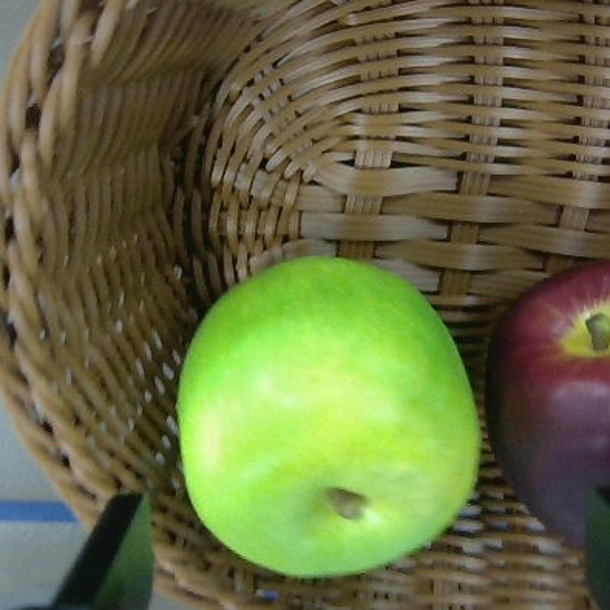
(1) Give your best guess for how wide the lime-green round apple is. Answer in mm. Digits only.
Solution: 77
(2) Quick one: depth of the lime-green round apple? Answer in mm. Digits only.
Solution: 170
